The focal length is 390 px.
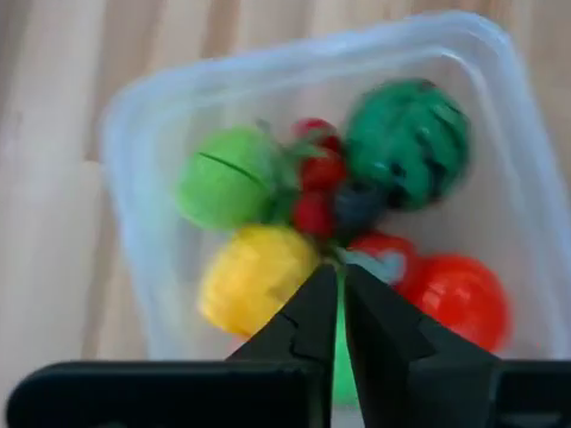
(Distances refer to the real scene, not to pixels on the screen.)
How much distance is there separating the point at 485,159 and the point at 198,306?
7.23 inches

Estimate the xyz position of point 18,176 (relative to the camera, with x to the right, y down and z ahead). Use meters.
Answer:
(-0.144, -0.020, 0.216)

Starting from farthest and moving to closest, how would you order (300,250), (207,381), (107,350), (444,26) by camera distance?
(444,26) → (107,350) → (300,250) → (207,381)

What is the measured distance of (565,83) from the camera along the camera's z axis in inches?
8.89

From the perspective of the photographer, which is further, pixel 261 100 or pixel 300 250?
pixel 261 100

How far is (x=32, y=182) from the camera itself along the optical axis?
21.6 centimetres

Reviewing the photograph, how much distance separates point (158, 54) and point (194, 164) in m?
0.087

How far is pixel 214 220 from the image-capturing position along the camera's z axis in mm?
179

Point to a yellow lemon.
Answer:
(251,274)

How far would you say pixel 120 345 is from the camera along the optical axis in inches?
8.08

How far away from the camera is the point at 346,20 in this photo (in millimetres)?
229

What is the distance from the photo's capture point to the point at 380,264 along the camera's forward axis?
0.167m

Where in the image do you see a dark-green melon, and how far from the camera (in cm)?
[408, 128], 17.3 cm

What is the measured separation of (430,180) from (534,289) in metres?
0.102

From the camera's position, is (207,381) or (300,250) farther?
(300,250)

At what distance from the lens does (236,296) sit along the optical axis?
0.544 ft

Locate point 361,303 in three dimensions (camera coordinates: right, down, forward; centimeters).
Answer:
(1.6, 1.9, 8.1)

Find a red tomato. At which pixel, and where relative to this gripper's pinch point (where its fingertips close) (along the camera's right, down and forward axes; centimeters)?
(464, 296), offset (5.9, 1.5, 5.1)

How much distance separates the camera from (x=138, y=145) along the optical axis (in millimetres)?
218

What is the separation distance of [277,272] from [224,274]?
0.079ft
